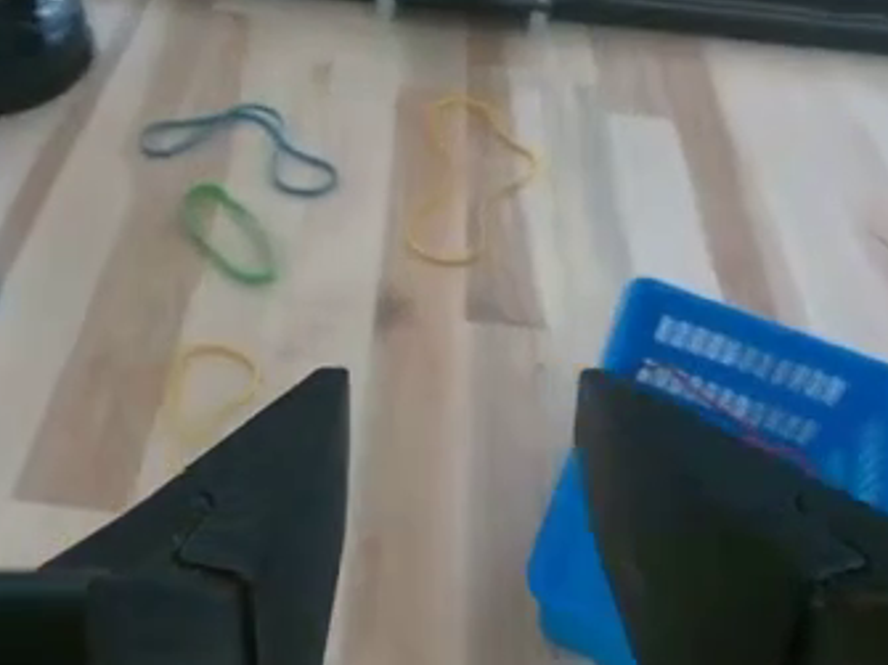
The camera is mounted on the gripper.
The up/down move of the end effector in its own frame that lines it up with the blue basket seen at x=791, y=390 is 12 cm down.
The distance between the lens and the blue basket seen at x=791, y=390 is 36 cm.
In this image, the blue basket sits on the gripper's right.
